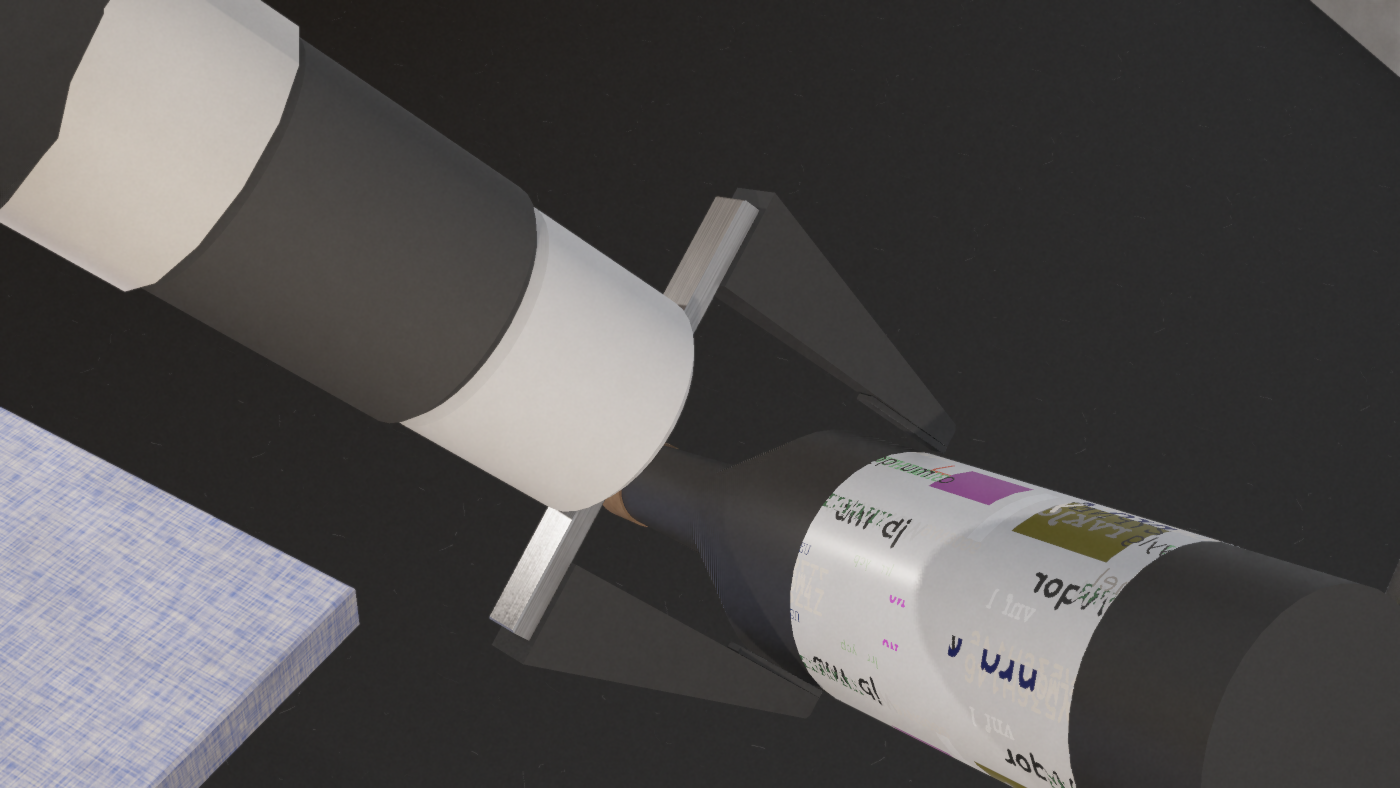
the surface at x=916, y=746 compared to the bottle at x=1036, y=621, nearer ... bottle at x=1036, y=621
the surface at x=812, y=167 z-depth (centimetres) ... 255
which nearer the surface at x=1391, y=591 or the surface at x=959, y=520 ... surface at x=959, y=520
